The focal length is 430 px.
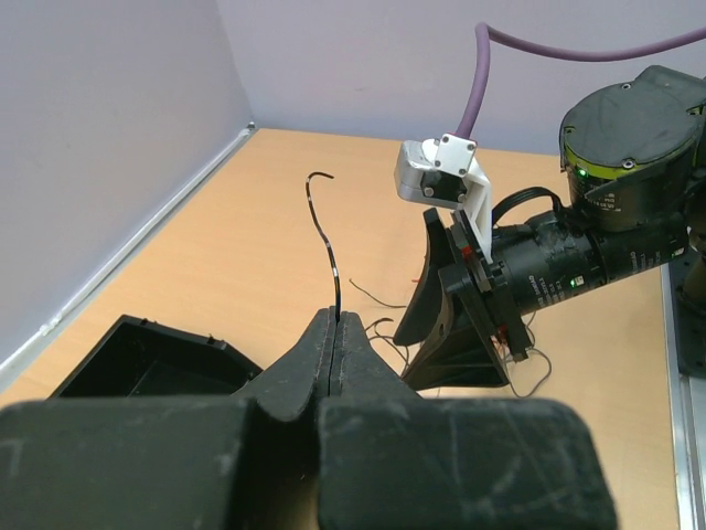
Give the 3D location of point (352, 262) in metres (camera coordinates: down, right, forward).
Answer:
(-0.012, -0.005, 0.587)

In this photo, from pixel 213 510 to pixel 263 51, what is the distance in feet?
2.897

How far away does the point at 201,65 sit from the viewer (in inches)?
29.67

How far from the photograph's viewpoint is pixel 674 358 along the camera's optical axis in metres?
0.435

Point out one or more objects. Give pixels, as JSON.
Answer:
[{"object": "thin dark cable", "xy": [337, 282]}]

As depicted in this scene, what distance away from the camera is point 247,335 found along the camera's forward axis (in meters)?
0.527

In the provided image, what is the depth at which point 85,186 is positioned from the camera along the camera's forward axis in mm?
605

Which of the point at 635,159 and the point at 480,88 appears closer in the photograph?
the point at 635,159

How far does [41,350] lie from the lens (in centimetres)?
56.2

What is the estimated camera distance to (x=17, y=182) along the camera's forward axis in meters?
0.522

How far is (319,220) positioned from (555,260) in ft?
1.451

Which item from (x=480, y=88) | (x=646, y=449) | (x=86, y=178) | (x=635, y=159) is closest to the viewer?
(x=635, y=159)

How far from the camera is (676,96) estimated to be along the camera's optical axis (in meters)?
0.200

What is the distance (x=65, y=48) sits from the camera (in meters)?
0.540

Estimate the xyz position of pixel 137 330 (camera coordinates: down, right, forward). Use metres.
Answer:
(0.064, -0.237, 0.465)

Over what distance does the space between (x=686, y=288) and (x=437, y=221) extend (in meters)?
0.343

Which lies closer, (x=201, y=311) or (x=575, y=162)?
(x=575, y=162)

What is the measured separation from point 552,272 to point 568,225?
3.0cm
